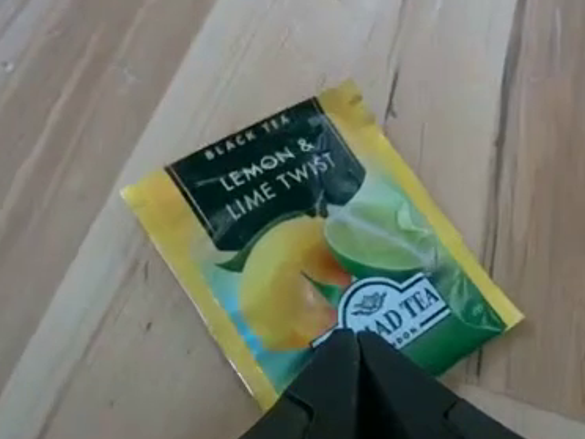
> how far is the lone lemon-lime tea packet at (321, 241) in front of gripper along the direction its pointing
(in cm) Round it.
1
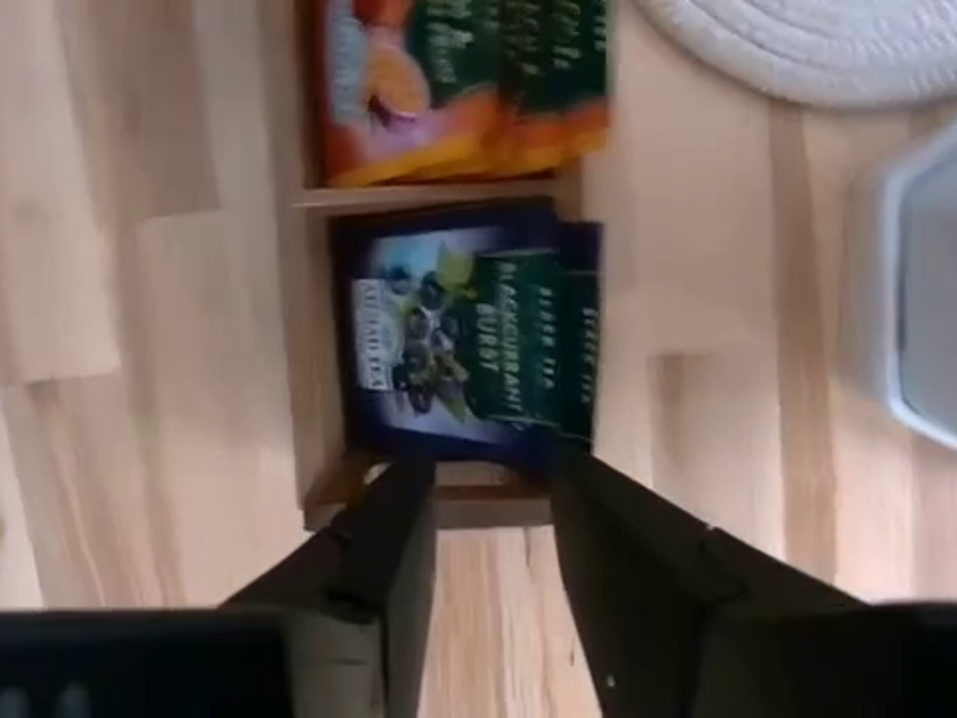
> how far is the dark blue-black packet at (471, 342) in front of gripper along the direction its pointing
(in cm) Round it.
6
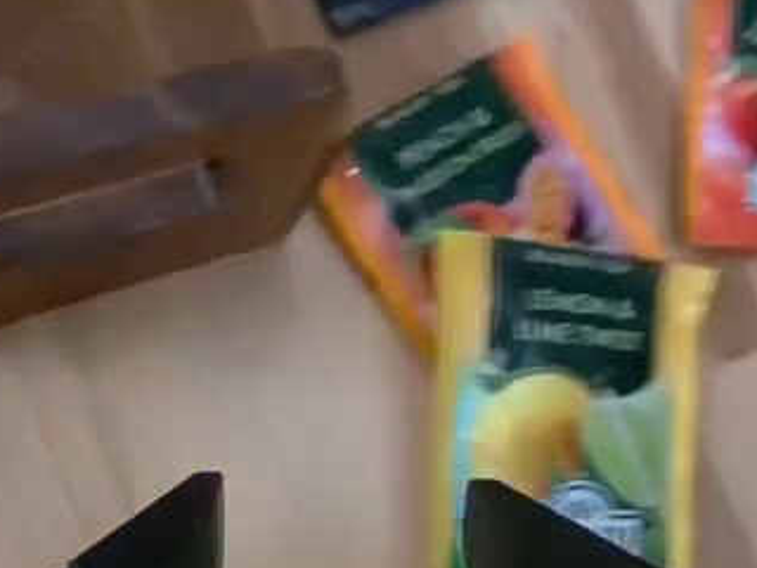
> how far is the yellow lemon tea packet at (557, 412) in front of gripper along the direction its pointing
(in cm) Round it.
5
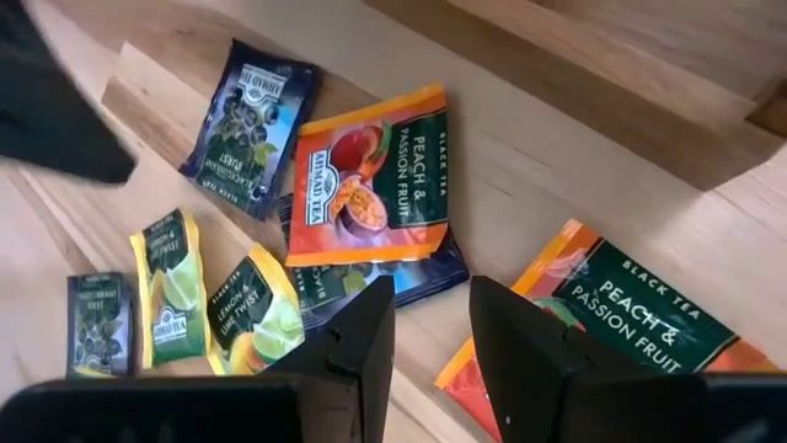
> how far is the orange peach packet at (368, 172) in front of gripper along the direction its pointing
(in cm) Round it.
6
